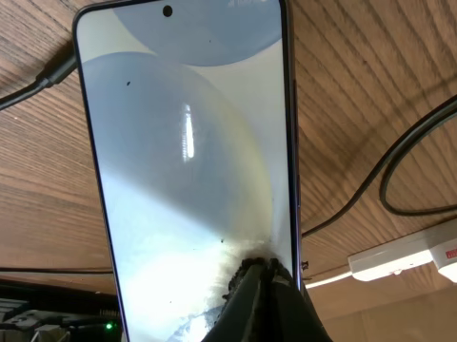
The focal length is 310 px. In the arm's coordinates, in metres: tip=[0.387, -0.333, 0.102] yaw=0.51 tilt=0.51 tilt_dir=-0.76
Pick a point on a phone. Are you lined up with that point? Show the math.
Phone: at (187, 69)
Spot straight below the gripper: (263, 249)
Offset right in the picture: about -0.017 m
Offset up in the picture: about 0.039 m
Picture right, in the arm's axes = (cos(yaw), sin(yaw)) = (cos(0.51), sin(0.51)) = (0.873, 0.488)
Picture up, in the arm's axes = (-sin(yaw), cos(yaw)) = (-0.488, 0.873)
Move = offset right * picture right + offset up * picture up = -0.017 * (0.873, 0.488) + 0.039 * (-0.488, 0.873) = (-0.034, 0.026) m
New position = tip + move = (0.387, -0.333) + (-0.034, 0.026) = (0.353, -0.307) m
Length of the move = sqrt((-0.034)^2 + 0.026^2) = 0.043 m
Lined up (within 0.02 m)? 0.043 >= 0.02, so no
